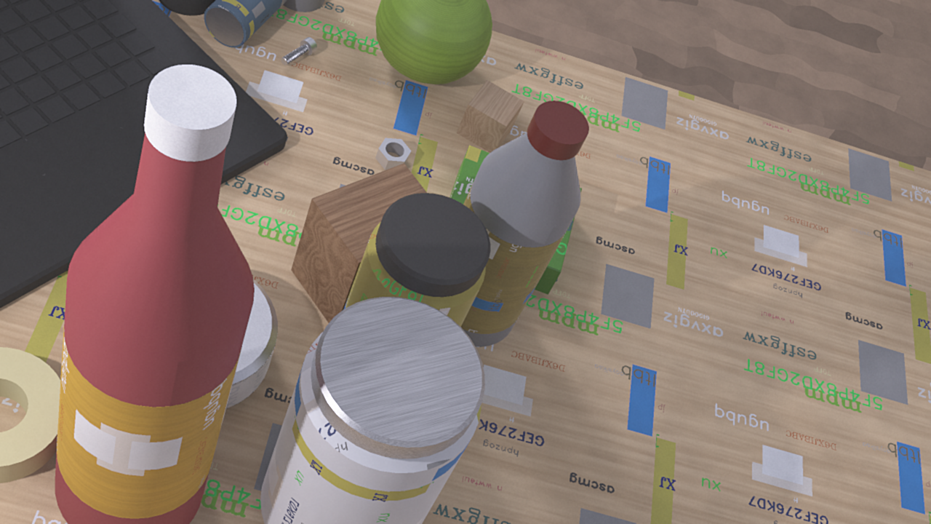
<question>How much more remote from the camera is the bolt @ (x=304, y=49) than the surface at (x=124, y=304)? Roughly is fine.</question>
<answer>Approx. 39 centimetres.</answer>
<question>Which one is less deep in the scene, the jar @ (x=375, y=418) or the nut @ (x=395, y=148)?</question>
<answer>The jar.</answer>
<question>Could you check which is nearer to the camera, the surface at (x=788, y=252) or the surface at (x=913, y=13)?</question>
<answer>The surface at (x=788, y=252).</answer>
